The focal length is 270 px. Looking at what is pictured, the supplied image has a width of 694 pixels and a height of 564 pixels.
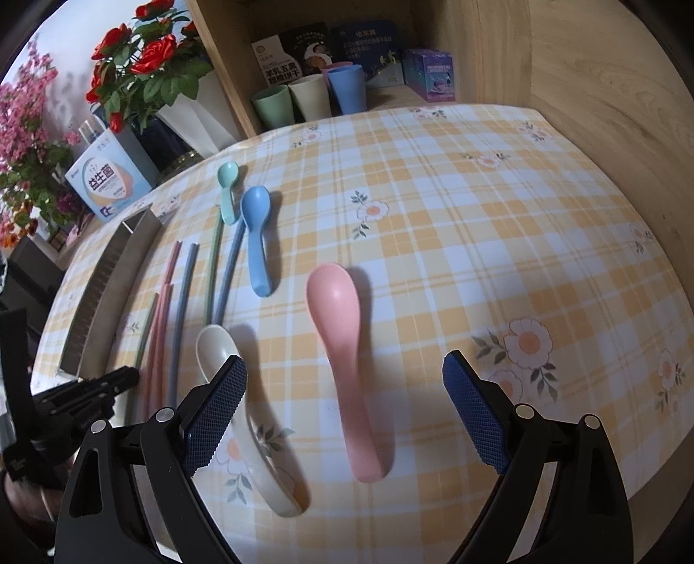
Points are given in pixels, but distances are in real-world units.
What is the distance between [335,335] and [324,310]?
20 mm

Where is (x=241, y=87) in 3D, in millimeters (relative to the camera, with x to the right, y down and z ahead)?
(-177, -352, 349)

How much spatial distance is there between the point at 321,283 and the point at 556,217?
0.236 meters

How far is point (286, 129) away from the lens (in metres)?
0.406

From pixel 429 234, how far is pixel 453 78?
45.1 centimetres

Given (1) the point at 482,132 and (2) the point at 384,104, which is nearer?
(1) the point at 482,132

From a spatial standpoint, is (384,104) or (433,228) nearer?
(433,228)

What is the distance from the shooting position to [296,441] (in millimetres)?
149

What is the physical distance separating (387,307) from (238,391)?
11.9 centimetres

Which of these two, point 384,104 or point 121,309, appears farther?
point 384,104

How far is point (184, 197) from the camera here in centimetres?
38.6

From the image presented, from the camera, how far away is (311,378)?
0.563 ft

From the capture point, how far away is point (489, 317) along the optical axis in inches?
6.50

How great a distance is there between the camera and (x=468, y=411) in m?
0.083

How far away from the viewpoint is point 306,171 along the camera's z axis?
1.053ft

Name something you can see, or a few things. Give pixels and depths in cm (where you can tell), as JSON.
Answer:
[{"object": "wooden shelf nook", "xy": [390, 93], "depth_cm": 51.4}, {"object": "light wooden wall panel", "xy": [585, 87]}]

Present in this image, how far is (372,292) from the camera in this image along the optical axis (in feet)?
0.650

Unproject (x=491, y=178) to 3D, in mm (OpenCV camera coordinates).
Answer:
(162, -119, 243)
